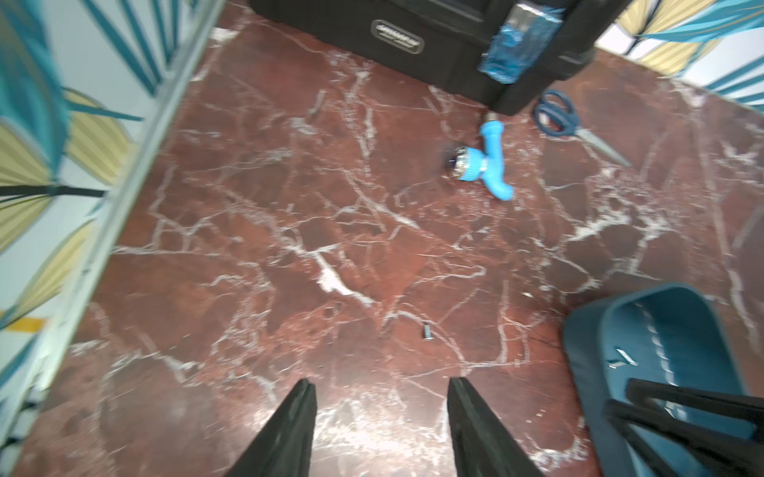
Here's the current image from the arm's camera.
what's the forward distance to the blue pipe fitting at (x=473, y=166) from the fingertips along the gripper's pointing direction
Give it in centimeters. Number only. 26.2
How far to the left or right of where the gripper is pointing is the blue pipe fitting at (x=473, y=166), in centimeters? 11.1 to the right
